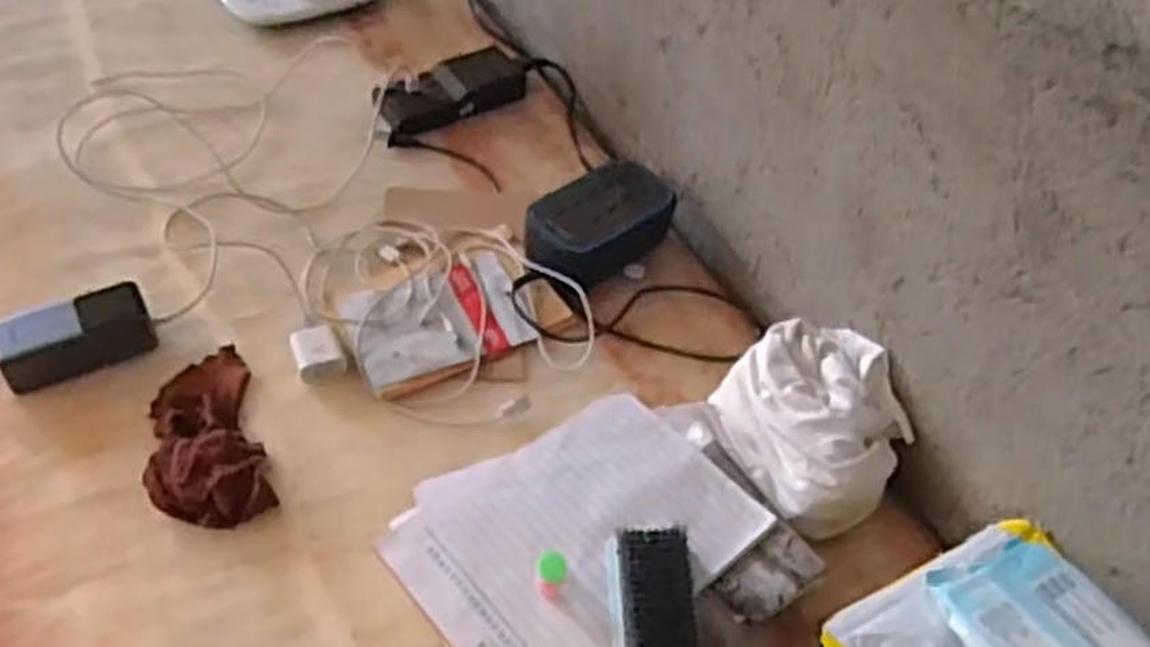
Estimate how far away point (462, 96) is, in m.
1.193
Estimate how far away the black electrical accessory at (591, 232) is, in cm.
104.5
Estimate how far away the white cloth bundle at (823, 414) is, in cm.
90.3
